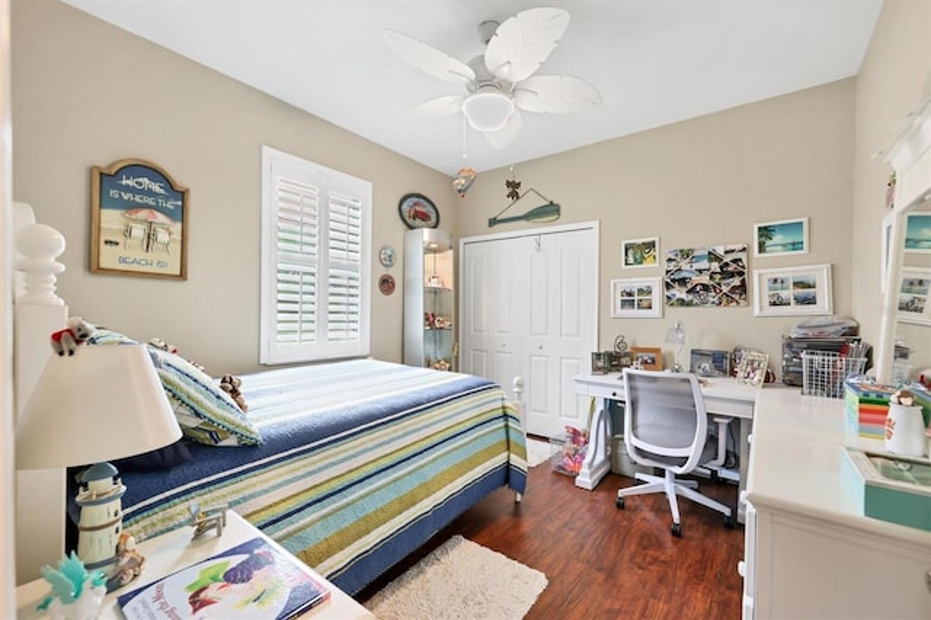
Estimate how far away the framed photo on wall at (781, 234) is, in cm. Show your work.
Endpoints: (753, 239), (809, 235)
True size ≈ 38.6 cm
Apparent size = √((809 - 753)² + (239 - 235)²) = 56 px
Focal length ≈ 380 px
Distance from the camera = focal length · true size / apparent size = 380 · 38.6 / 56 = 261.9 cm
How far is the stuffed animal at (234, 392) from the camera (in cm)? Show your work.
Endpoints: (220, 378), (248, 408)
True size ≈ 16.7 cm
Apparent size = √((248 - 220)² + (408 - 378)²) = 41 px
Distance from the camera = focal length · true size / apparent size = 380 · 16.7 / 41 = 154.8 cm
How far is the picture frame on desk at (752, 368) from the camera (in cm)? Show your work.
Endpoints: (757, 351), (748, 384)
True size ≈ 23.0 cm
Apparent size = √((757 - 748)² + (384 - 351)²) = 34 px
Distance from the camera = focal length · true size / apparent size = 380 · 23.0 / 34 = 257.1 cm
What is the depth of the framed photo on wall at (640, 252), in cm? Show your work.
Endpoints: (621, 252), (659, 252)
True size ≈ 31.7 cm
Apparent size = 659 - 621 = 38 px
Distance from the camera = focal length · true size / apparent size = 380 · 31.7 / 38 = 317.0 cm
